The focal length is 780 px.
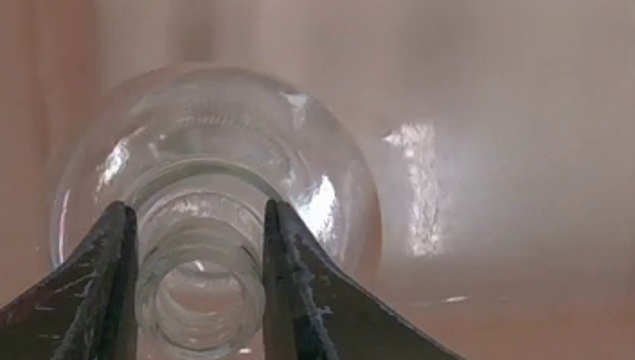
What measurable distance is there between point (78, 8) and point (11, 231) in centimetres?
9.0

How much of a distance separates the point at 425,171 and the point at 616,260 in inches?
3.46

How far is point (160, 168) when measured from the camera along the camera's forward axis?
161mm

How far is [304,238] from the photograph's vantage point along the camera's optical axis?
125 millimetres

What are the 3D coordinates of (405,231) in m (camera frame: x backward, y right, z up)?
(-0.331, 0.035, -0.020)

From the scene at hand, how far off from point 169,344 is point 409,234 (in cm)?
18.8

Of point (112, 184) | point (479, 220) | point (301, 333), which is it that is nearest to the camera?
point (301, 333)

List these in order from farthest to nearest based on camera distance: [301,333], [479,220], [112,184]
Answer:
[479,220]
[112,184]
[301,333]

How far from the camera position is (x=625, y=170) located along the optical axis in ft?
1.10

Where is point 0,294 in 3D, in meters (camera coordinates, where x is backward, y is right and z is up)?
(-0.237, -0.099, -0.036)

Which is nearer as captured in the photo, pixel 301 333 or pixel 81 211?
pixel 301 333

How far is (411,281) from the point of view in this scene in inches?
13.21

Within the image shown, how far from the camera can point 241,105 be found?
0.16 metres

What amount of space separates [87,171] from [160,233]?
0.073ft

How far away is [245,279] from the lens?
15.6 centimetres

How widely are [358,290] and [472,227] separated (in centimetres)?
23.7

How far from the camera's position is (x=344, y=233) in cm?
17.0

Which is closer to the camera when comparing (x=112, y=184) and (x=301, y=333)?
(x=301, y=333)

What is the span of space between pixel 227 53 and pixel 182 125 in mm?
153

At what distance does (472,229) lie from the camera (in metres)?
0.33

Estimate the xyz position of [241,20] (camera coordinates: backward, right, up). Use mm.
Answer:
(-307, -31, 64)

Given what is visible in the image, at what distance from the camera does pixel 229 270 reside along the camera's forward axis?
157 millimetres
